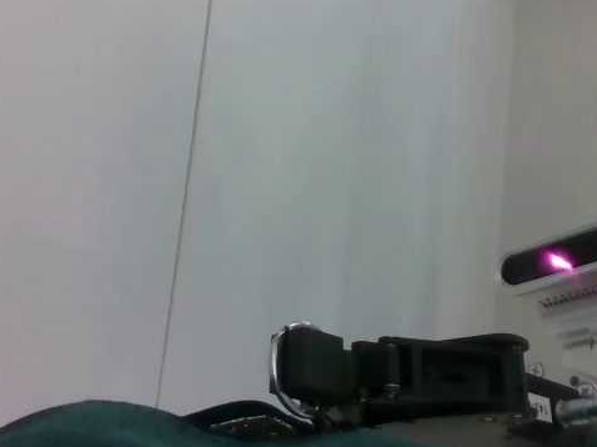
Camera distance of the point at (211, 245) in cm?
67.5
Camera distance of the point at (118, 124) in cm?
56.7
Camera distance of the point at (432, 90) in cm?
111.2
Camera distance of the point at (382, 182) in cm?
97.7
Camera distance of the point at (390, 286) in cm?
101.4
